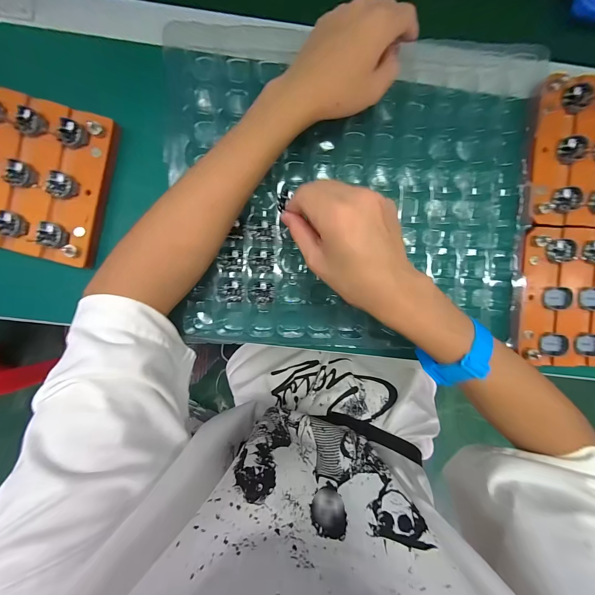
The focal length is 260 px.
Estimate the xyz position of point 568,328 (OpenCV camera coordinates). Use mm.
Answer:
(294, 33, 287)

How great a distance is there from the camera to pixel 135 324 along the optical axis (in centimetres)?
20.1

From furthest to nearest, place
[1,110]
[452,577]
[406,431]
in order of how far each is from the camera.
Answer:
1. [406,431]
2. [1,110]
3. [452,577]

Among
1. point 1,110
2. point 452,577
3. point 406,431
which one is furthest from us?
point 406,431

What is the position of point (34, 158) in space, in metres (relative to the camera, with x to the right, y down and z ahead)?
(-0.260, -0.137, 0.262)

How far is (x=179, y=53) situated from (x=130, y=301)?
234mm

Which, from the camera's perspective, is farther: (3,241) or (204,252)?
(3,241)

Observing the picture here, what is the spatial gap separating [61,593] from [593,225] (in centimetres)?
50.0

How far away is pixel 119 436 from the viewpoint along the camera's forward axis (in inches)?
6.68

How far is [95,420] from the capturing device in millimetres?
162

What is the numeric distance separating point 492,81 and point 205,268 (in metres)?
0.339

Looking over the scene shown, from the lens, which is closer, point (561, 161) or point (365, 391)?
point (561, 161)

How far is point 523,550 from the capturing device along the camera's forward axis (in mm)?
182

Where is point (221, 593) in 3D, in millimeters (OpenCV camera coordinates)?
(-41, 160, 144)

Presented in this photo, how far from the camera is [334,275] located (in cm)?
18.9

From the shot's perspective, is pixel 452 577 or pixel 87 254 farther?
pixel 87 254

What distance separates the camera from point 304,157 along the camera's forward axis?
0.273 metres

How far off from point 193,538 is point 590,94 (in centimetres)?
50.5

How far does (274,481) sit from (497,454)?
0.198 metres

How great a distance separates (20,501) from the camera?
13.7 centimetres

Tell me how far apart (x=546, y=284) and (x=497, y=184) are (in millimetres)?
121

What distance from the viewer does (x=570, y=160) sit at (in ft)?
0.891

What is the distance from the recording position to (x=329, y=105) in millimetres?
225
